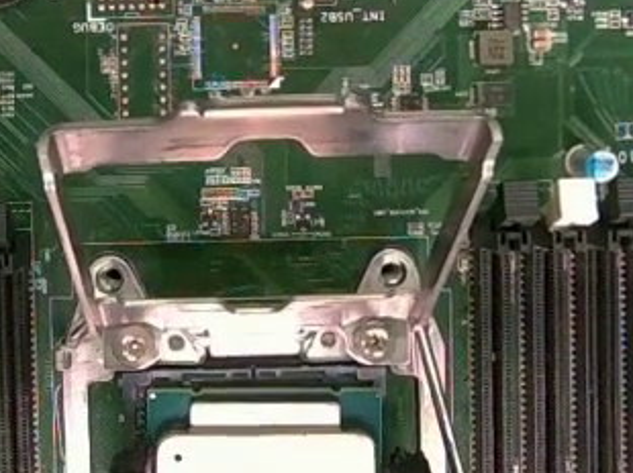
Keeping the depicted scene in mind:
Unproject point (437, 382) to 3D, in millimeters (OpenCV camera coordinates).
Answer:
(23, 28, 164)

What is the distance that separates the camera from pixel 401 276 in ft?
0.54

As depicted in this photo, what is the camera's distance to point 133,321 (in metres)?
0.16

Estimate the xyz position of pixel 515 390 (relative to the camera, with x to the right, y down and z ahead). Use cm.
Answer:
(3.8, 3.0, 16.9)

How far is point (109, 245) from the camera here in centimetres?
15.8

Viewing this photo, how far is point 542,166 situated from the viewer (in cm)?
16.8

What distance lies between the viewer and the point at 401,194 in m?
0.17

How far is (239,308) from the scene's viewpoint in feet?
0.52

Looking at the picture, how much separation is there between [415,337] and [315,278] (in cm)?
2.2

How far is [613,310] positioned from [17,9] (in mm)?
131

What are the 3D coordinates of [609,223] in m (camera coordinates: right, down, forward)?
(0.053, -0.003, 0.158)

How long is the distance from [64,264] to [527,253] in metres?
0.09

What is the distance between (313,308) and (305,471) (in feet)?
0.10

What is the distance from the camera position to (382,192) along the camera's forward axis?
16.4 cm

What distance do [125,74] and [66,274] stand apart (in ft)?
0.14

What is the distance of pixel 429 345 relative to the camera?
0.16 m

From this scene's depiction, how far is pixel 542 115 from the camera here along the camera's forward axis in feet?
0.55

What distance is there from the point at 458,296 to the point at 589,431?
36mm
